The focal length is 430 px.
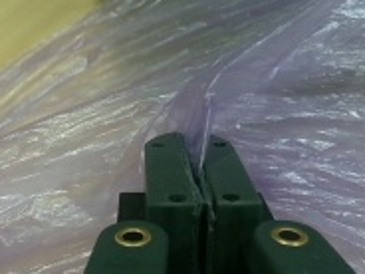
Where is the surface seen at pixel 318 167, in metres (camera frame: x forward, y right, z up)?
(0.180, 0.055, -0.013)

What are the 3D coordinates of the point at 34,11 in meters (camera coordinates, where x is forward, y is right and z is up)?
(0.287, -0.100, 0.085)

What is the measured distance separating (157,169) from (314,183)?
98 mm

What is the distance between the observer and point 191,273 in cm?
8.5

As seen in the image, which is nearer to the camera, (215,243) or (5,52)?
(215,243)

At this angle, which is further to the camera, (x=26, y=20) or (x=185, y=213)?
(x=26, y=20)

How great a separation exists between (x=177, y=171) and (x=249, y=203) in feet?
0.063

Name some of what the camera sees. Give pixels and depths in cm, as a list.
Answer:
- purple bag [346,106]: 20.4 cm

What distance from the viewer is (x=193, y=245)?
0.085m

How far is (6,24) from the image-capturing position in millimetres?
278

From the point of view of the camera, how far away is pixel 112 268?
0.217 feet

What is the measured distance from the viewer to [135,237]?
77mm

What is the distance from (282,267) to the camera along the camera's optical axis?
69mm

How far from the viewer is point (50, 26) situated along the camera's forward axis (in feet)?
0.899

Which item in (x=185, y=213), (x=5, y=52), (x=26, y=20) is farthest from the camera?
(x=26, y=20)

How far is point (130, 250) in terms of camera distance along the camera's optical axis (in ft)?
0.234

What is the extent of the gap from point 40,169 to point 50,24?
0.408 ft
